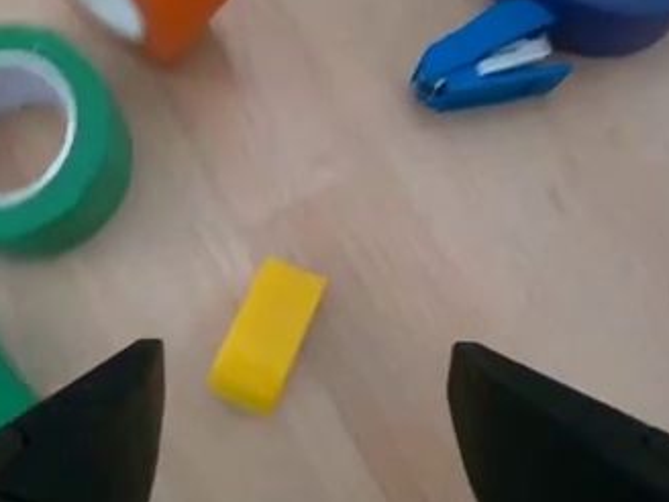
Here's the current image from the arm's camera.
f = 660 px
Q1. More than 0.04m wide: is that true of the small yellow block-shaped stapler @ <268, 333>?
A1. No.

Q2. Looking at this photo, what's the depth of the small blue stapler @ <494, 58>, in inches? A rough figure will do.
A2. Roughly 7in from the viewpoint.

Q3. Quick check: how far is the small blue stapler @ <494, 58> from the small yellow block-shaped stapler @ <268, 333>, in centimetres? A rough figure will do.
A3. Looks like 10cm.

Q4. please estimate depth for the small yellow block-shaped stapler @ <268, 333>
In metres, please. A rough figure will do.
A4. It's 0.16m away.

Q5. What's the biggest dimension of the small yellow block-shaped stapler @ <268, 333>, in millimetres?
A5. About 38mm, I think.

